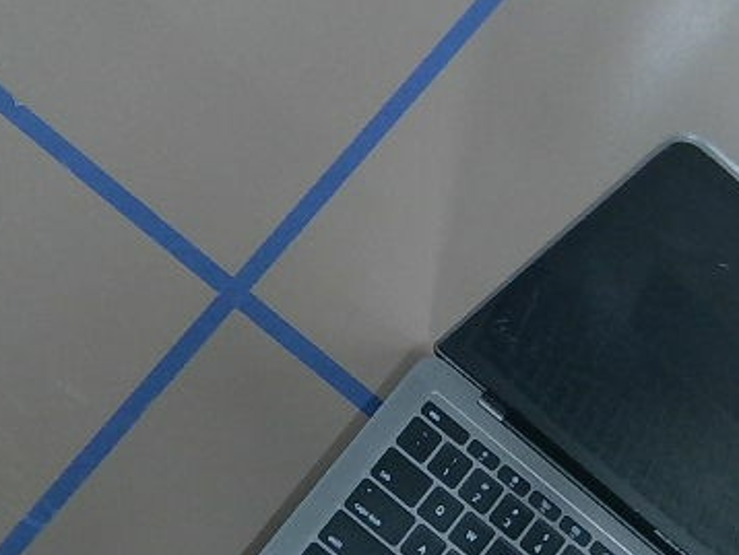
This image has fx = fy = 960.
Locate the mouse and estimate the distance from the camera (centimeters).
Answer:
I don't see the mouse anywhere in the frame.
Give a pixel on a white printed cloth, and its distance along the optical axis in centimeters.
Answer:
No white printed cloth in view, so I can't say.
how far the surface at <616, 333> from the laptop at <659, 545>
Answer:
15.0 centimetres
